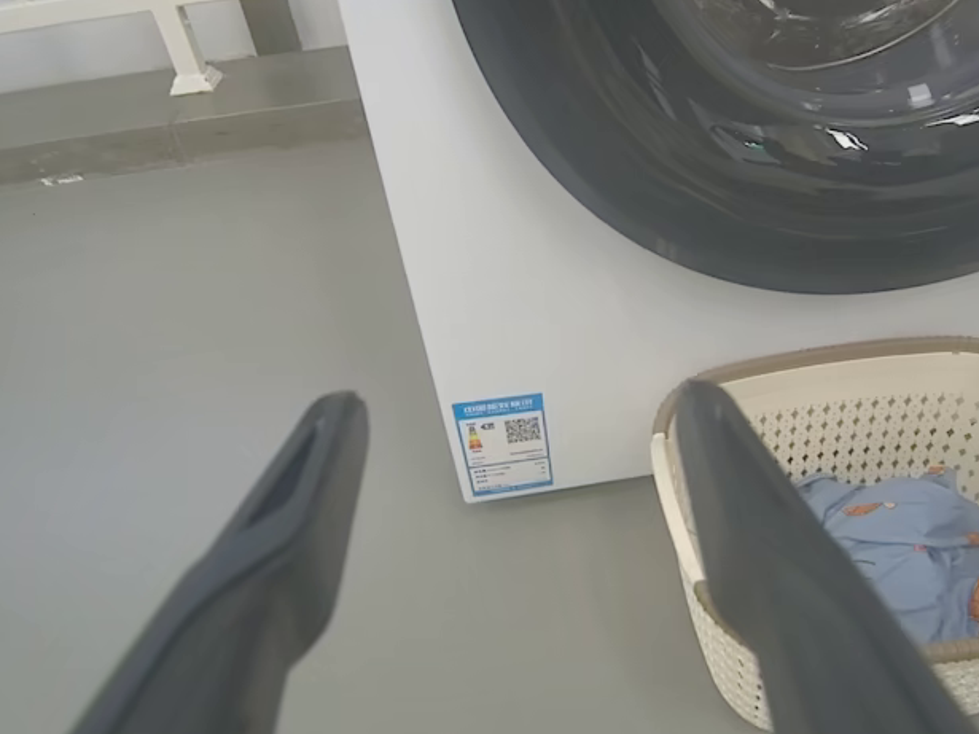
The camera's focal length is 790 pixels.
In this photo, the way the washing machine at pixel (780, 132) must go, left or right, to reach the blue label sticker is left.
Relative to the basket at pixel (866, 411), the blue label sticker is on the left in the image.
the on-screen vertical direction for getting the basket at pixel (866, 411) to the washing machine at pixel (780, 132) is up
